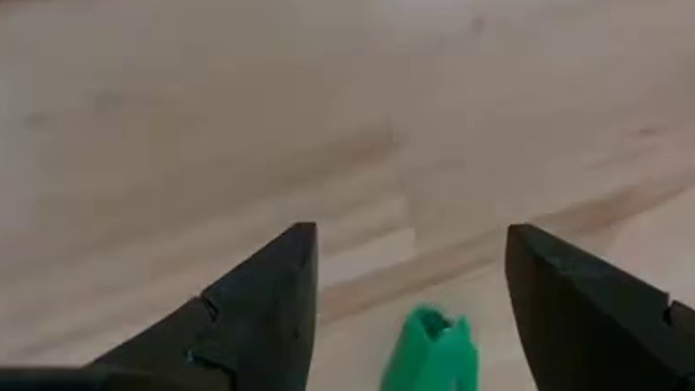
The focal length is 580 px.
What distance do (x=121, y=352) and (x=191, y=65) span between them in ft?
0.28

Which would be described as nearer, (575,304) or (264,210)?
(575,304)

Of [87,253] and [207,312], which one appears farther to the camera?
[87,253]

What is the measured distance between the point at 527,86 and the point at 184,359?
0.396 ft

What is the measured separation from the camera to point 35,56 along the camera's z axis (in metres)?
0.12

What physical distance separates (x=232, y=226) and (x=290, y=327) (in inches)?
2.74

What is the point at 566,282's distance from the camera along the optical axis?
0.08m

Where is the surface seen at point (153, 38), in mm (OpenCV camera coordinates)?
(-43, -35, 129)

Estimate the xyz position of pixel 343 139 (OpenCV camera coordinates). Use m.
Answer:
(-0.001, -0.014, 0.147)

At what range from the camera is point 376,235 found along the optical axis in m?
0.16

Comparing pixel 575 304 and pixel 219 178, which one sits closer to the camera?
pixel 575 304

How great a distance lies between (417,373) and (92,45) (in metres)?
0.12

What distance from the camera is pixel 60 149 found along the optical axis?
0.13m

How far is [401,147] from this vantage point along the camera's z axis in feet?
0.50

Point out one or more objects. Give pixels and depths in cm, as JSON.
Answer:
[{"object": "green stapler", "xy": [426, 382], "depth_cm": 16.0}]

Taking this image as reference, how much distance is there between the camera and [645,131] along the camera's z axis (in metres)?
0.17

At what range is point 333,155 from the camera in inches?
5.82

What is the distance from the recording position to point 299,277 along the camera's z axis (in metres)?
0.09
